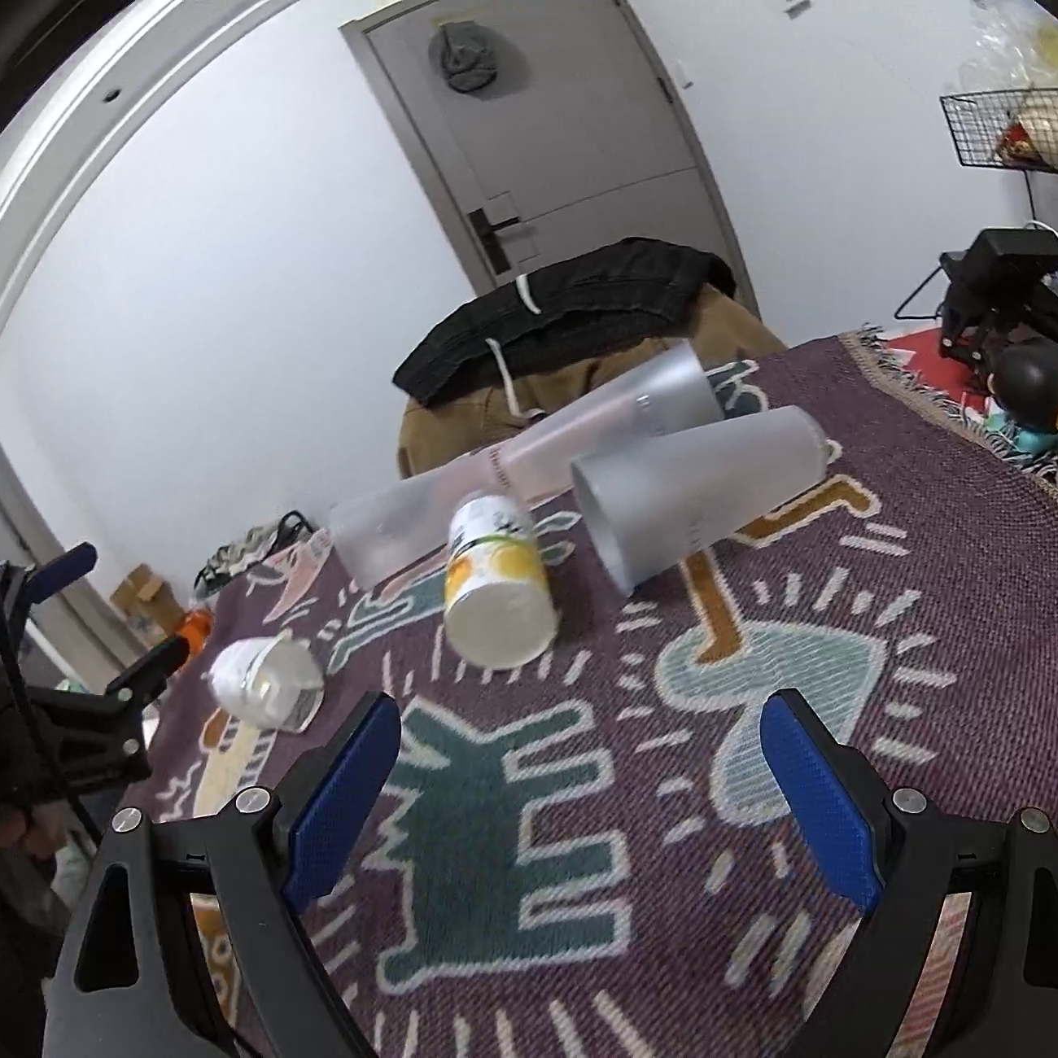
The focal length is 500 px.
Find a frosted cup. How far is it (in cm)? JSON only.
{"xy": [654, 501], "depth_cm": 25.9}
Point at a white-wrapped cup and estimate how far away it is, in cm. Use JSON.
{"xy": [500, 618], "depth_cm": 27.2}
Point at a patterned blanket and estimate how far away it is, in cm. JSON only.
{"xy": [582, 865], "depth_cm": 18.4}
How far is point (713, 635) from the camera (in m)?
0.254
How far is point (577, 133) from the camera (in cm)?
116.6
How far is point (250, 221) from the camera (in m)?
1.151
